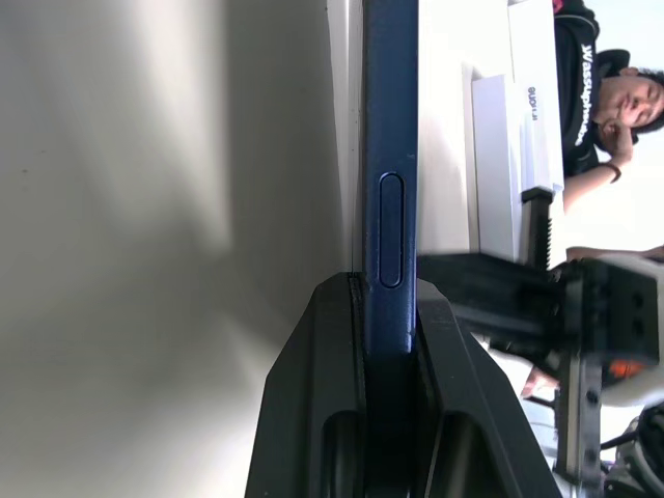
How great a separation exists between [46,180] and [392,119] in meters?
0.06

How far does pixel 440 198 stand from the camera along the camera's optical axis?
0.22 metres

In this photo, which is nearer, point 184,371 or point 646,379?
point 184,371

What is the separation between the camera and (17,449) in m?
0.06

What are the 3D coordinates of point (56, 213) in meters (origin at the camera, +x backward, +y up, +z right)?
(-0.068, 0.006, -0.047)

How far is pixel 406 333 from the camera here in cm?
6.5

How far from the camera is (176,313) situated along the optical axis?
0.275 feet

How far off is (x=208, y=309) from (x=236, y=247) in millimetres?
16

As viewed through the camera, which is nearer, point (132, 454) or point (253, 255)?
point (132, 454)

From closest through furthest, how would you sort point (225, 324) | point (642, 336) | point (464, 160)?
point (225, 324) → point (642, 336) → point (464, 160)

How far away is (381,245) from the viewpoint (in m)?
0.07

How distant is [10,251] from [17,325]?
0.01 meters

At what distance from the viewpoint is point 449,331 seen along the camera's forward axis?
0.237 feet

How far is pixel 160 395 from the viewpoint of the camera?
3.19 inches

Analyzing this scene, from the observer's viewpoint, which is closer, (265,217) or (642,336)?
(265,217)

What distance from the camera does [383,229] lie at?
0.219ft

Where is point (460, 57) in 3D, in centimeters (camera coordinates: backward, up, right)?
(-25.1, 12.1, 8.0)

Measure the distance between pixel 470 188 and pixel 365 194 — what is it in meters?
0.21

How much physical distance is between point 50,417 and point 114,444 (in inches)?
0.52

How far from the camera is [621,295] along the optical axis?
149 millimetres

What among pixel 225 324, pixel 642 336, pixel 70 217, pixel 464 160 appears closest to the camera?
pixel 70 217

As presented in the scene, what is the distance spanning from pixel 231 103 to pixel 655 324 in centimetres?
16.2

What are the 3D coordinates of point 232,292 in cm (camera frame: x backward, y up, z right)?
(-9.5, -1.0, -2.3)
